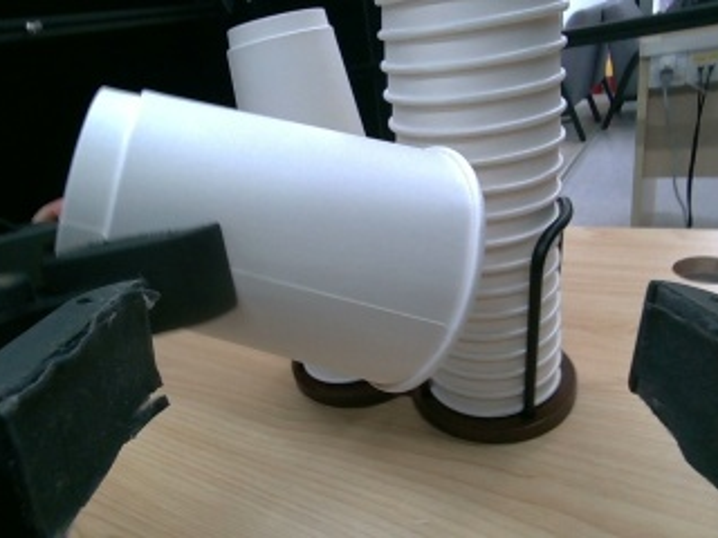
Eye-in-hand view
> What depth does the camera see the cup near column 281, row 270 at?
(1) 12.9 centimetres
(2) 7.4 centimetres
1
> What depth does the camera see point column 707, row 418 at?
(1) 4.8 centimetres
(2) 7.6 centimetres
2
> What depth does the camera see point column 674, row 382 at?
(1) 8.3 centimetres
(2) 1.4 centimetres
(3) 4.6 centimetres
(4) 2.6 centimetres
1
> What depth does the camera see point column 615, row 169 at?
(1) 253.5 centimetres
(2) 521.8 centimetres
1
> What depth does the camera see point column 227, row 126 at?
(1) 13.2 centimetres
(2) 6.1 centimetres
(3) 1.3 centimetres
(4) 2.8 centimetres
1
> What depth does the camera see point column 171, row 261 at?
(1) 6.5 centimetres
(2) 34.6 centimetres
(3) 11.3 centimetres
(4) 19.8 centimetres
3
